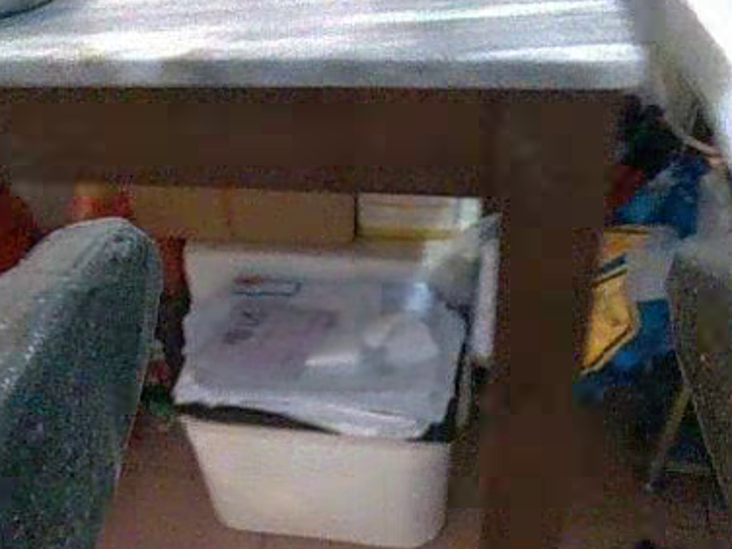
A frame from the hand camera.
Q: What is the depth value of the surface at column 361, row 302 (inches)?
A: 39.0 in.
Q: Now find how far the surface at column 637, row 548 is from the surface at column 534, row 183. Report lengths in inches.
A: 26.5 in.
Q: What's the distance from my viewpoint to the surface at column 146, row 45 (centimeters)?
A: 42.6 cm.
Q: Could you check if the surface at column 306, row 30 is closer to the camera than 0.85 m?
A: Yes.
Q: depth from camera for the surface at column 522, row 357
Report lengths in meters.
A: 0.531 m.
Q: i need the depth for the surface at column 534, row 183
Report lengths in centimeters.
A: 45.1 cm.
